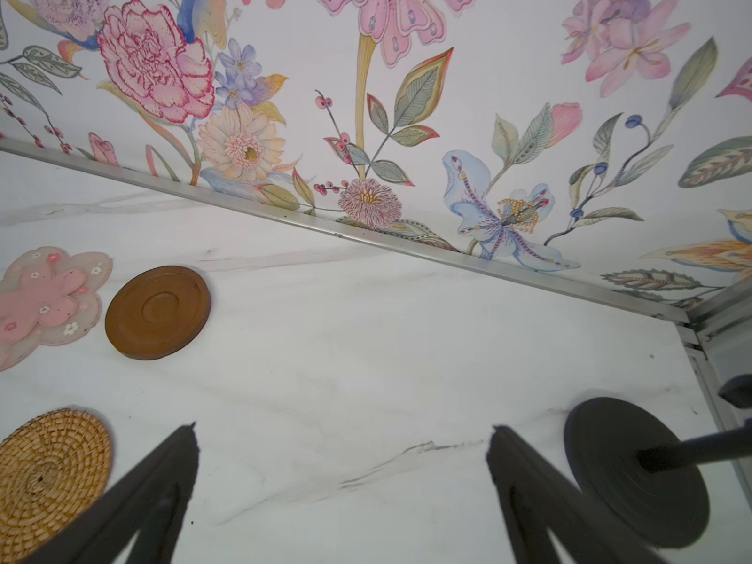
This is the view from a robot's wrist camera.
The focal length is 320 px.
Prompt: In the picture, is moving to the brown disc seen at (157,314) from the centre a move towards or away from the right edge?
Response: away from

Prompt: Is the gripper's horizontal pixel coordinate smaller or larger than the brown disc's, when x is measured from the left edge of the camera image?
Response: larger

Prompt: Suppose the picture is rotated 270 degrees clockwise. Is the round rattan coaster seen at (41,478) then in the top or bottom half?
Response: bottom

